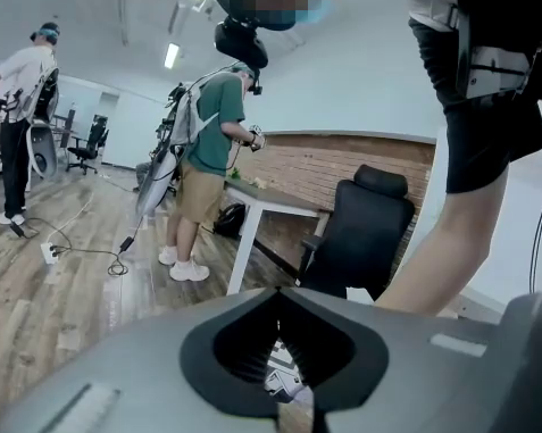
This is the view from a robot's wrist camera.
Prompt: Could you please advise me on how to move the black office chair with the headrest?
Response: Hold it firmly by the frame or backrest and move it slowly, keeping clear of people and cables.

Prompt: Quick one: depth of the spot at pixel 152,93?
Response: about 309.3 centimeters

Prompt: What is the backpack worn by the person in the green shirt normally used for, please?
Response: Carrying things on one's back.

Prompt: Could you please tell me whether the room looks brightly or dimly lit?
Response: Brightly lit.

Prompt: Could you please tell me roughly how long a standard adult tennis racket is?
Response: A standard adult tennis racket is about 27 inches (69 cm) long.

